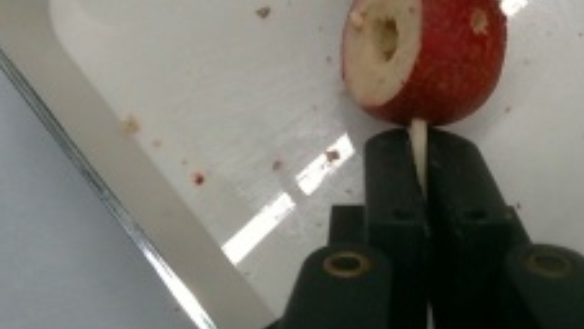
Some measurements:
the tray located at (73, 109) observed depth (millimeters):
115
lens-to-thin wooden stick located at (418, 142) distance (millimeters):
92
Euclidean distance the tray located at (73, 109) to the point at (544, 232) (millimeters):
97
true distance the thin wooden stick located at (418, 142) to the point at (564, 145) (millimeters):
42
